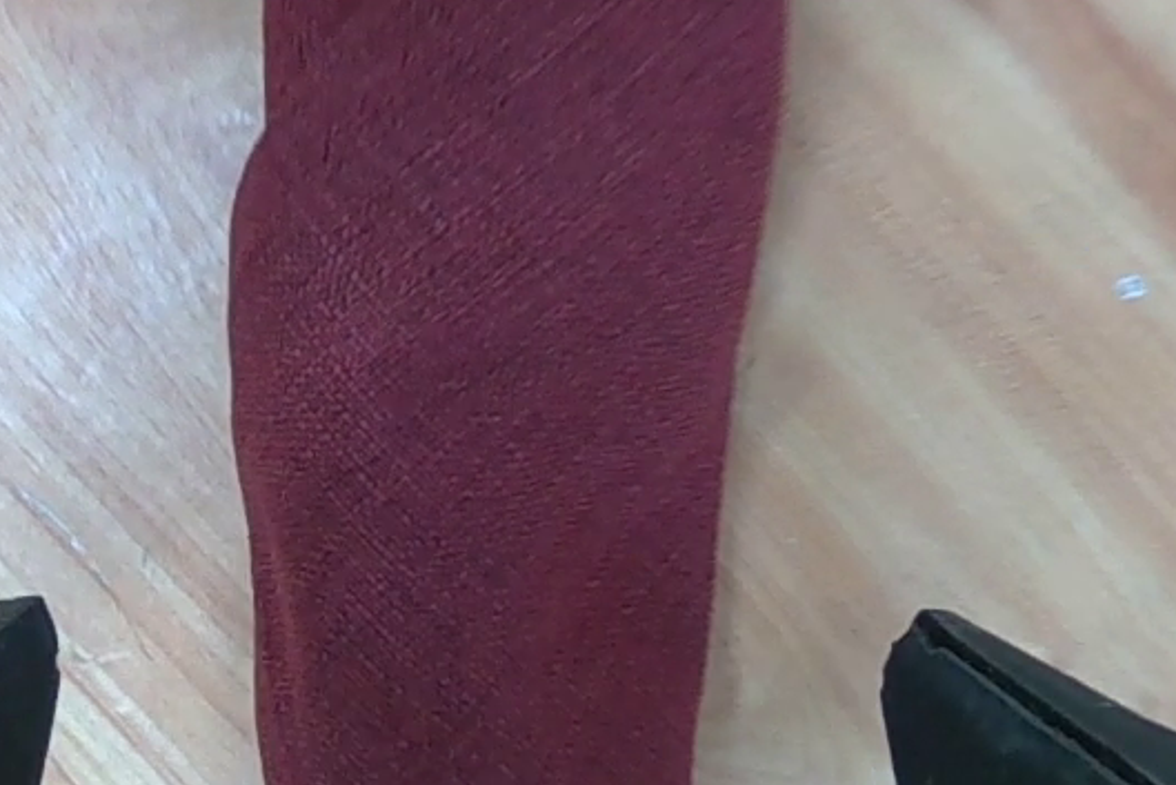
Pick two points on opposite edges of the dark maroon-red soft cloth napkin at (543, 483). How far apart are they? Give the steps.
True size ≈ 6.6 cm
Edge pixels: (239, 456), (715, 499)
Size in the image = √((715 − 239)² + (499 − 456)²) = 478 px
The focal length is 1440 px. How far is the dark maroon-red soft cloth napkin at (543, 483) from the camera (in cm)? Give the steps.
Depth = focal length × true size / size in the image = 1440 × 6.6 / 478 = 19.9 cm
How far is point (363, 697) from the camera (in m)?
0.20
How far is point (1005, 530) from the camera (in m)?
0.20
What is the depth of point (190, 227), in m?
0.20
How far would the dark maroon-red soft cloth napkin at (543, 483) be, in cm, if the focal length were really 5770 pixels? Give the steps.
Depth = focal length × true size / size in the image = 5770 × 6.6 / 478 = 79.7 cm
